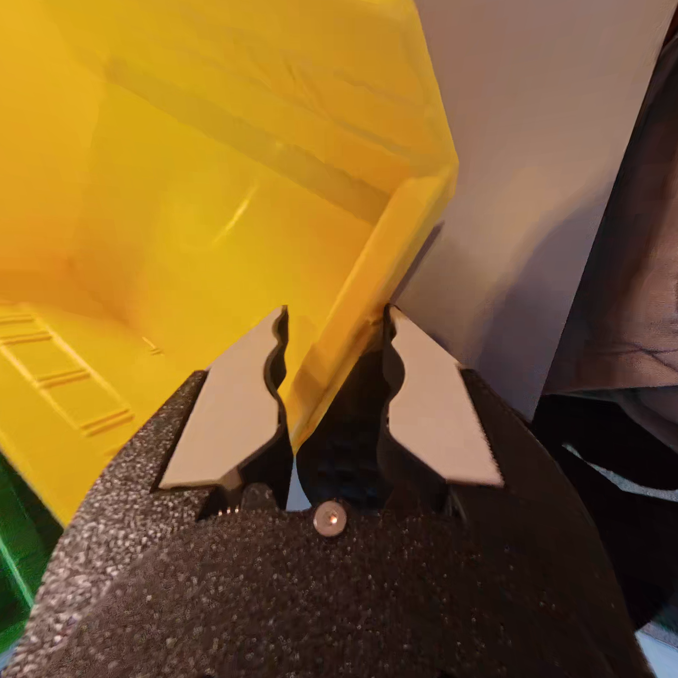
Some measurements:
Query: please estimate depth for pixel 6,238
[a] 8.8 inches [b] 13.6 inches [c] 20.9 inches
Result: a
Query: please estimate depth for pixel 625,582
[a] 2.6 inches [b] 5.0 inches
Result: b
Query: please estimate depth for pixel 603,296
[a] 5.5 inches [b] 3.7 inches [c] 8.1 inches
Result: a
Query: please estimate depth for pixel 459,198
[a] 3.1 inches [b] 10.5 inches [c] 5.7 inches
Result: c
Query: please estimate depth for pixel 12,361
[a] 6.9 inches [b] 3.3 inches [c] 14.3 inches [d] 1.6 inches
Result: a
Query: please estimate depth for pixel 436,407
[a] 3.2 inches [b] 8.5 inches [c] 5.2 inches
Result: a
